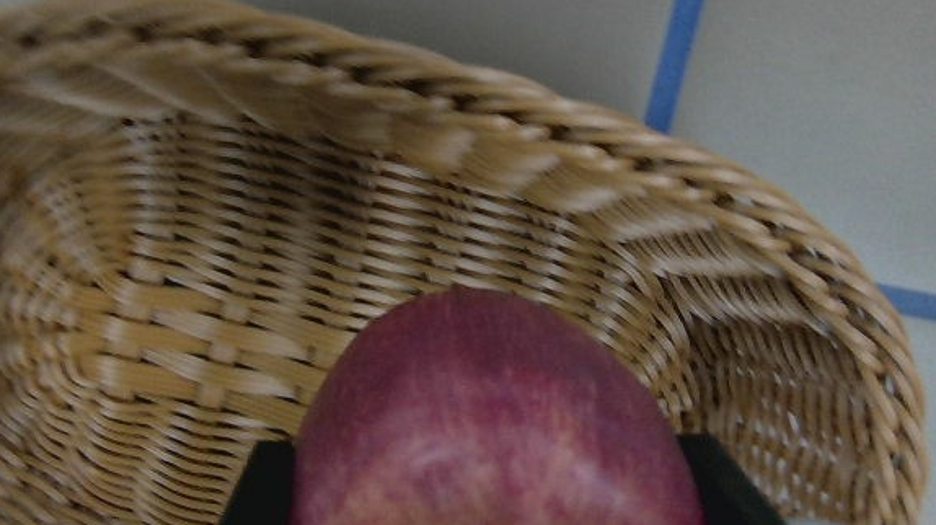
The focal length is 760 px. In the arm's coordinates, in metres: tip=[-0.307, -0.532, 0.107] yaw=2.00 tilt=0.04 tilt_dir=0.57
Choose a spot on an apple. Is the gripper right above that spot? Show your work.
Apple: pixel (481, 447)
Going straight down, the gripper lands at: (481, 467)
Gap right in the image ≈ -0.002 m
Gap up in the image ≈ 0.020 m
Image right, in the arm's axes = (cos(yaw), sin(yaw)) = (cos(2.00), sin(2.00)) = (-0.416, 0.909)
Image up, in the arm's axes = (-sin(yaw), cos(yaw)) = (-0.909, -0.416)
Move = gap right * image right + gap up * image up = -0.002 * (-0.416, 0.909) + 0.020 * (-0.909, -0.416) = (-0.017, -0.010) m
New position = tip + move = (-0.307, -0.532) + (-0.017, -0.010) = (-0.324, -0.542) m
Length of the move = sqrt((-0.017)^2 + (-0.010)^2) = 0.01972 m
Lined up (within 0.02 m)? 0.01972 < 0.02, so yes
